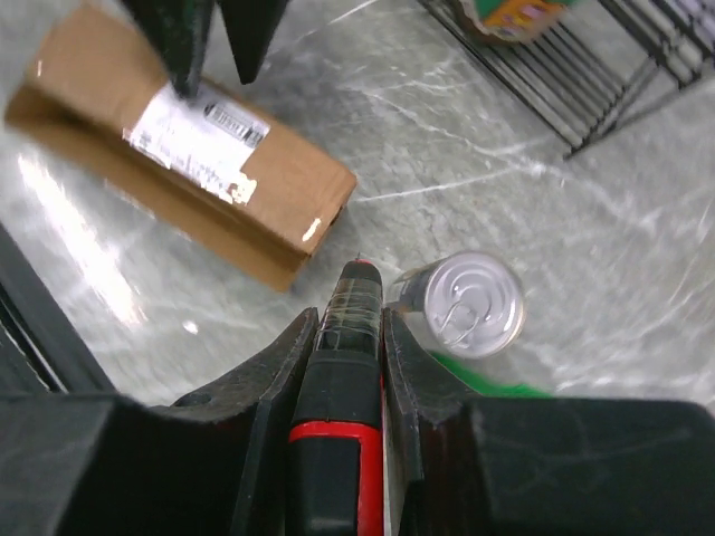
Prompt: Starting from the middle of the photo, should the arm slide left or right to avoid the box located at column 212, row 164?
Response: right

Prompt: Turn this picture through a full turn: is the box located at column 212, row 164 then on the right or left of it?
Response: left

